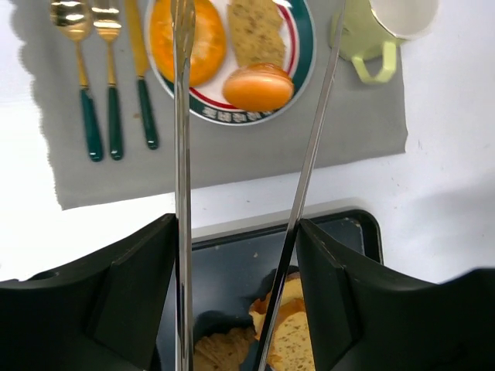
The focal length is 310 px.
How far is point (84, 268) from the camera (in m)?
0.08
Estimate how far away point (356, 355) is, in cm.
7.0
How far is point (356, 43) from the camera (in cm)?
34.5
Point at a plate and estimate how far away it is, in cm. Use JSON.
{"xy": [209, 104], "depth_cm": 36.3}
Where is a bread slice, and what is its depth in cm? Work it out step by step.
Position in the image: (255, 19)
Edges: (230, 33), (278, 33)
Span in pixels = 278 − 230 = 48 px
True span ≈ 5.6 cm
Distance = focal length × true span / span in pixels = 310 × 5.6 / 48 = 36.2 cm
